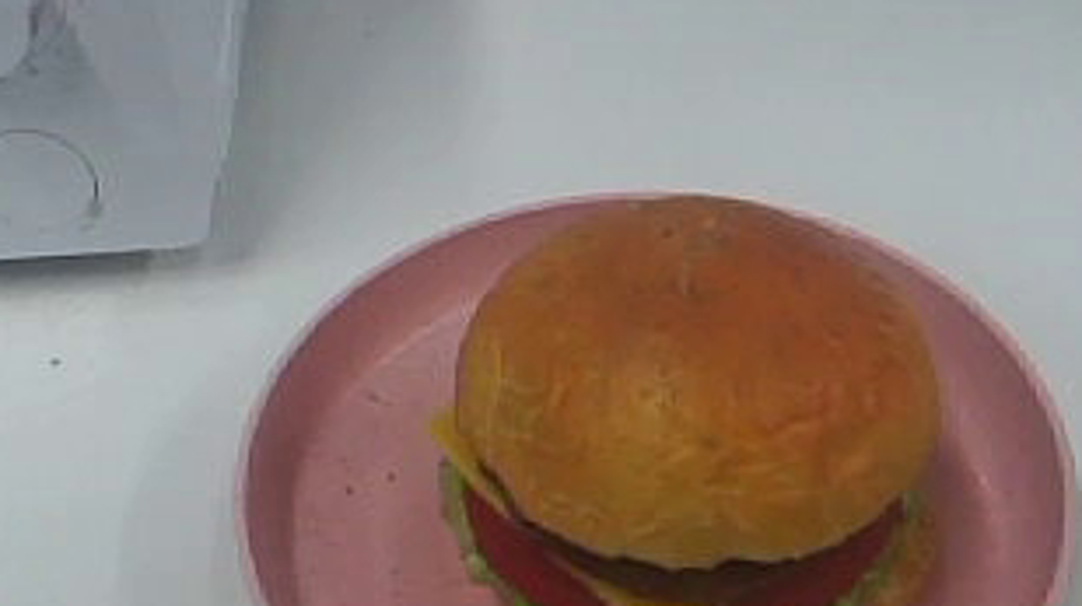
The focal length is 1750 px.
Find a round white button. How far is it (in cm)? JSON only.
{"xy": [33, 180], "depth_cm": 49.4}
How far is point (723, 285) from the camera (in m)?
0.360
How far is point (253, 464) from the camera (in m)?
0.442
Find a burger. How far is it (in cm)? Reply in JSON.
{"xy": [688, 432], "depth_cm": 34.6}
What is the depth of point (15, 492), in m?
0.484
